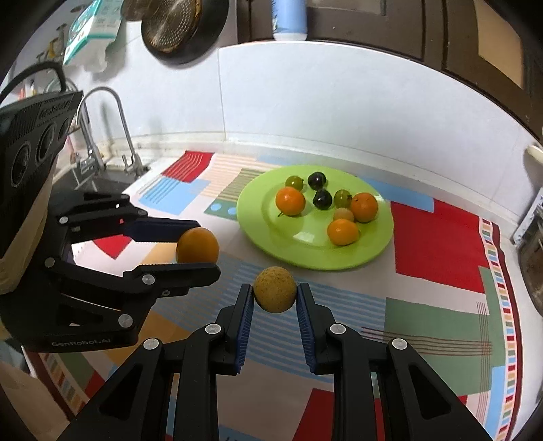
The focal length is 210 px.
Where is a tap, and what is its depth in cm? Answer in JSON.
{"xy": [136, 166], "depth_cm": 41.0}
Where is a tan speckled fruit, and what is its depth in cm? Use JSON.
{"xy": [274, 287], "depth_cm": 10.7}
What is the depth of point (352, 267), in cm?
22.7
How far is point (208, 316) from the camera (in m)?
0.19
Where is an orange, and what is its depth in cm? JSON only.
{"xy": [197, 245], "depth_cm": 12.5}
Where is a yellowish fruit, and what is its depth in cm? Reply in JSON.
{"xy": [342, 213], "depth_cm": 25.3}
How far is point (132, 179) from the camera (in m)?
0.43
